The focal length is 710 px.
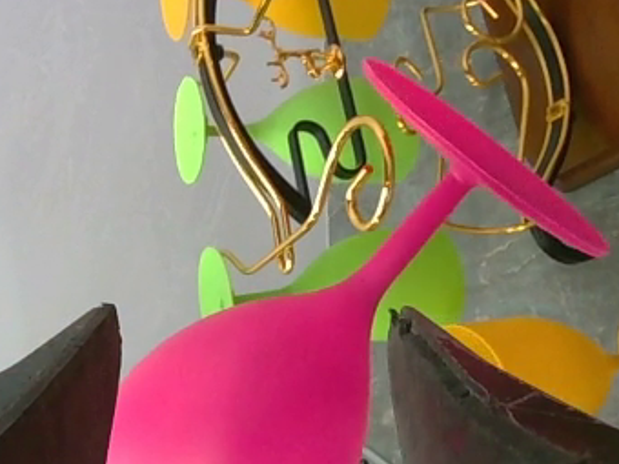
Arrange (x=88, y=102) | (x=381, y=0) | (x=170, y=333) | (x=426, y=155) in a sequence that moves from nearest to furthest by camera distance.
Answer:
(x=381, y=0) < (x=426, y=155) < (x=88, y=102) < (x=170, y=333)

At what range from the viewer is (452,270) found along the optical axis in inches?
19.32

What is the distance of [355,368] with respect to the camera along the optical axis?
0.708ft

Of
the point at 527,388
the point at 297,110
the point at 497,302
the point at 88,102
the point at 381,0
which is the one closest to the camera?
the point at 527,388

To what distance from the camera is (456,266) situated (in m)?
0.492

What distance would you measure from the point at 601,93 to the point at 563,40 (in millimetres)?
53

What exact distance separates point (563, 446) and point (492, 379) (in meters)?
0.025

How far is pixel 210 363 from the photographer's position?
0.675ft

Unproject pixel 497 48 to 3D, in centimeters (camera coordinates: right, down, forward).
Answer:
(14.4, -14.1, 55.9)

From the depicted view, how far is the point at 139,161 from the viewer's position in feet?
2.882

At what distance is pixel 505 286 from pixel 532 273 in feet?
0.124

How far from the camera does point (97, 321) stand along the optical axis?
5.14 inches

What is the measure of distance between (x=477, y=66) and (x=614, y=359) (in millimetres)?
292

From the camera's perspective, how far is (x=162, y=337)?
3.005ft

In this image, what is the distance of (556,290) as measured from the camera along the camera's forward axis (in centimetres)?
57.0

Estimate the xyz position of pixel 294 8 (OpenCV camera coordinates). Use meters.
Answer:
(-0.013, -0.174, 0.556)

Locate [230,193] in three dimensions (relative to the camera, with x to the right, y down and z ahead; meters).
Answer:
(-0.105, -0.050, 0.935)

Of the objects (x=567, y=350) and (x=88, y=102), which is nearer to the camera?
(x=567, y=350)

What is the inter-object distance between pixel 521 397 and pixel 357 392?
0.122m

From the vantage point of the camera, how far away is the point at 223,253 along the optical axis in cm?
45.1

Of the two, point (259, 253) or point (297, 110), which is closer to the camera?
point (297, 110)

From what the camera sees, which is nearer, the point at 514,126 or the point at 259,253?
the point at 514,126

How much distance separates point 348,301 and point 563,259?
28.5 centimetres
